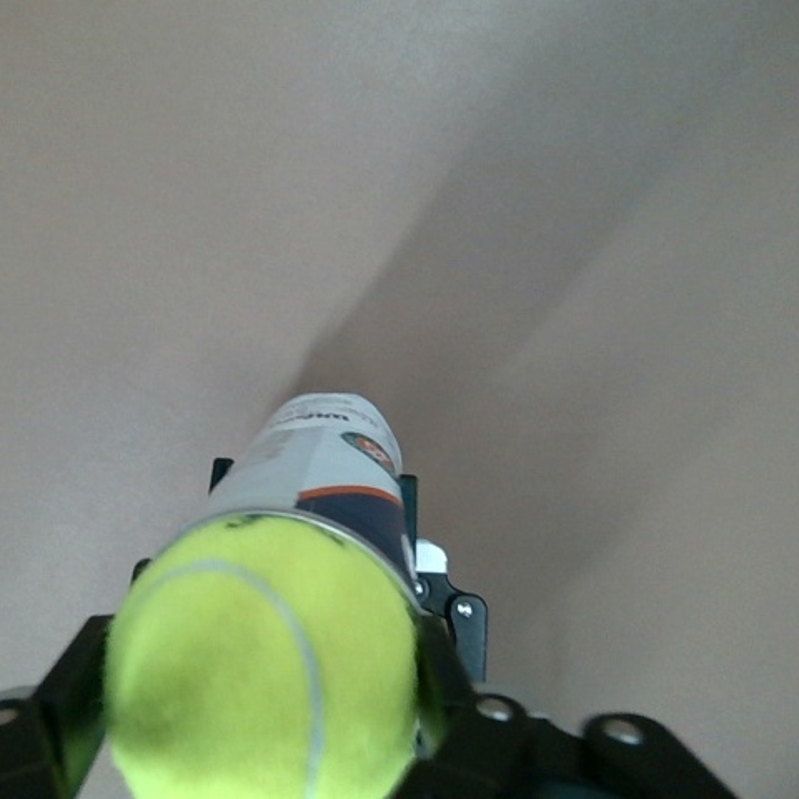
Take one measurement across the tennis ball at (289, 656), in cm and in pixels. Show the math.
Physical size ~ 6.2 cm
Opposite edges: (107, 656), (413, 656)
Apparent size = 413 - 107 = 306 px
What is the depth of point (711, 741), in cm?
39.7
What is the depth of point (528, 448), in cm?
35.2
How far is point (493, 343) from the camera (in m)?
0.337
